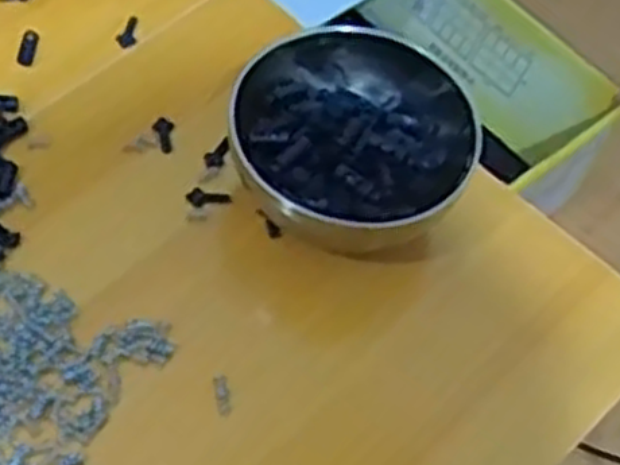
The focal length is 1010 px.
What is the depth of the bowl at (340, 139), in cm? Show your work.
Edges: (228, 139), (482, 139)
Actual size ≈ 12.0 cm
Size in the image = 482 − 228 = 254 px
Depth = focal length × actual size / size in the image = 1010 × 12.0 / 254 = 47.7 cm
